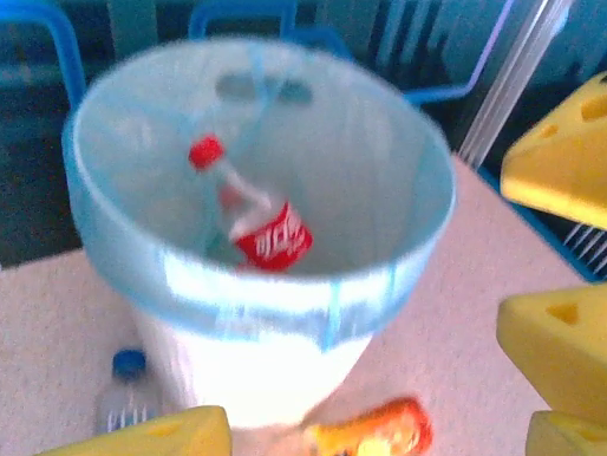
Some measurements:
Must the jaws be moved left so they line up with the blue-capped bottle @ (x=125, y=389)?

yep

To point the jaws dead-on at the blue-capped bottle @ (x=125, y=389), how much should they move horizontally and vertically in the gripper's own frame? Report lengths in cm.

24.1 cm to the left, 23.3 cm down

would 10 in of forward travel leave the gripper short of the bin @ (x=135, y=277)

nope

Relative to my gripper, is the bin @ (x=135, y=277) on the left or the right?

left

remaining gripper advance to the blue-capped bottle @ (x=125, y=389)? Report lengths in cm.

26.3 cm

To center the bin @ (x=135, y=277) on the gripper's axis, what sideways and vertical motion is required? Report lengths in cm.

13.7 cm to the left, 5.1 cm down

